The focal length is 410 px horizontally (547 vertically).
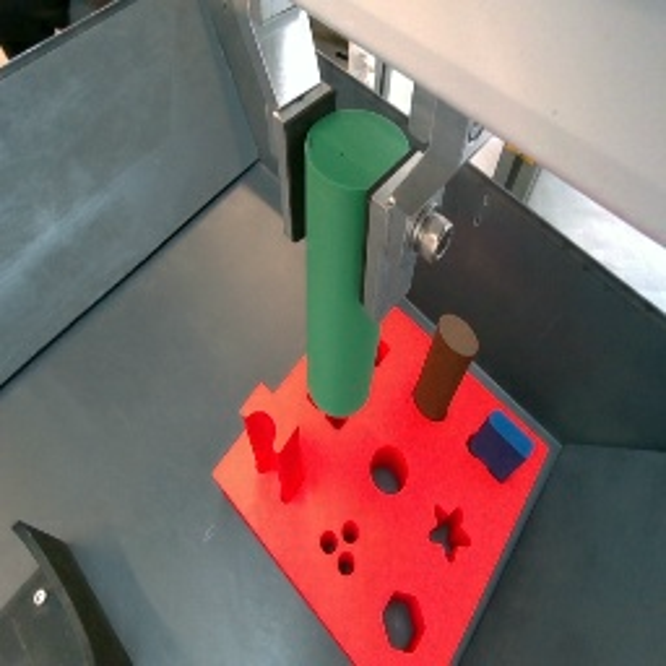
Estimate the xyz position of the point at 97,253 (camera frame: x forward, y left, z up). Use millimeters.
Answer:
(500, 283, 74)

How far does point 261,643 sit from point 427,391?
230mm

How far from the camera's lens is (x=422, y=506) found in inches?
14.49

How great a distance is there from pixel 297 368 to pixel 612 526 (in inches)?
12.07

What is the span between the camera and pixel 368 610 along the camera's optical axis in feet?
1.095

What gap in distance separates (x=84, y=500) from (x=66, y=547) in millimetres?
36

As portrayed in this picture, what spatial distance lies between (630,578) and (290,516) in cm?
28.0

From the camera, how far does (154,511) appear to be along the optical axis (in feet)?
1.345

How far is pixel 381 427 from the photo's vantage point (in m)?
0.396

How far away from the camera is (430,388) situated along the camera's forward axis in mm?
371

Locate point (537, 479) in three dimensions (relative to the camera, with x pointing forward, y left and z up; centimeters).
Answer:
(42.9, -22.5, -11.7)

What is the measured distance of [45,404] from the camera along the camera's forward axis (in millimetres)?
452

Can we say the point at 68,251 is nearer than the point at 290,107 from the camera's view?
No

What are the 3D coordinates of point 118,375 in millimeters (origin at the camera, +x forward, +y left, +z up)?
(469, 240, -37)

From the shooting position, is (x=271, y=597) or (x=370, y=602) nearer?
(x=370, y=602)

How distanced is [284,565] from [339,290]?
0.262m

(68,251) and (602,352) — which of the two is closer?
(602,352)

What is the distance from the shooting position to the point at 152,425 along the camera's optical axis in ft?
1.465

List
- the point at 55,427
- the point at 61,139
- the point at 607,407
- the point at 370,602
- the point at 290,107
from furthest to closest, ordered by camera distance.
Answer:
the point at 61,139 > the point at 55,427 > the point at 607,407 > the point at 370,602 > the point at 290,107

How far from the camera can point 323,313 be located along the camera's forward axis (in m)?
0.155

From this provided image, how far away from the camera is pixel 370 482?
1.233 feet

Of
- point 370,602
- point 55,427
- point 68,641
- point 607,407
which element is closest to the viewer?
point 370,602

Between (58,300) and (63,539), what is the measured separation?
8.22 inches
